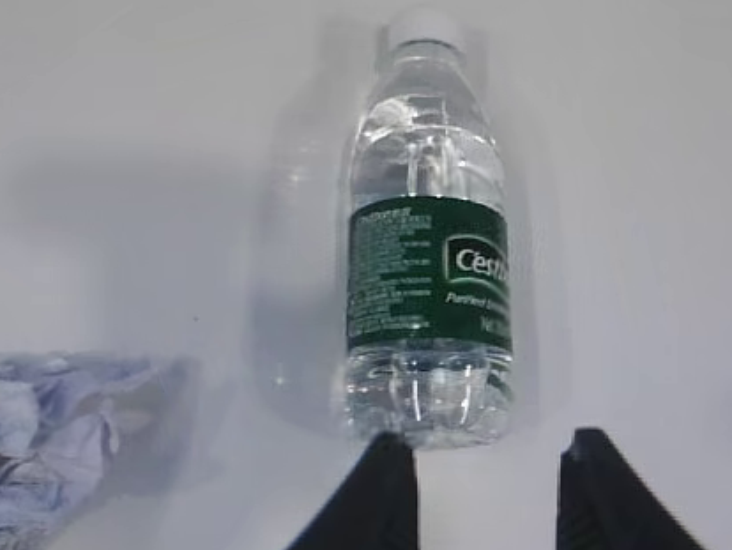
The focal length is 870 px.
Prompt: Quick check: fingertips to the bottle @ x=428, y=253, along the approach axis, how far? Round it.
Response: About 18cm

Prompt: which way to nudge the arm for the bottle @ x=428, y=253, left or right
Response: Left

